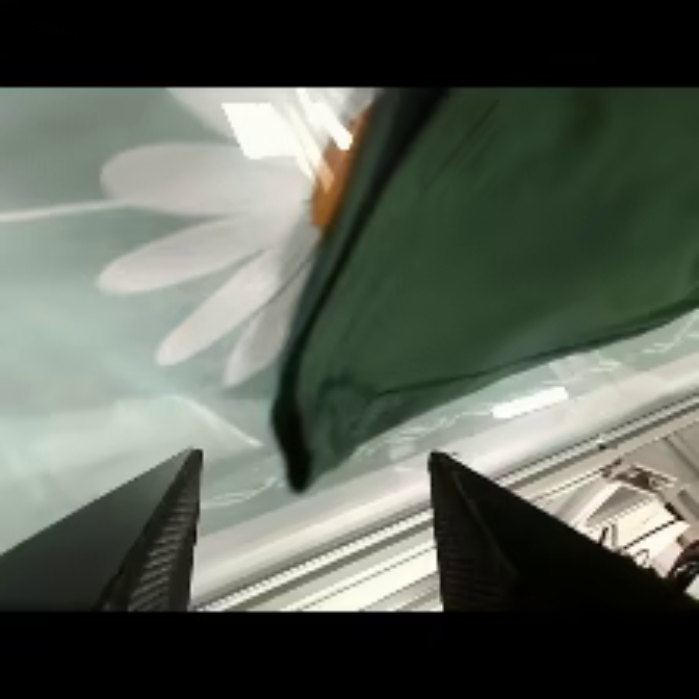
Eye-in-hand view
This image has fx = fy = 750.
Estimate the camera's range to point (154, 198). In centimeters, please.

The camera is 12.9 centimeters from point (154, 198).

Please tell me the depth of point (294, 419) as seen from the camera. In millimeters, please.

Depth: 213 millimeters.

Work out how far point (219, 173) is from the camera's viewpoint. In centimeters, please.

Somewhere near 13.2 centimeters.

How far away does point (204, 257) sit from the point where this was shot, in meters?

Maybe 0.146 meters.

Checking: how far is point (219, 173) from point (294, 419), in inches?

Just about 3.8 inches.

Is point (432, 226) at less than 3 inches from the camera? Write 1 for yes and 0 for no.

0

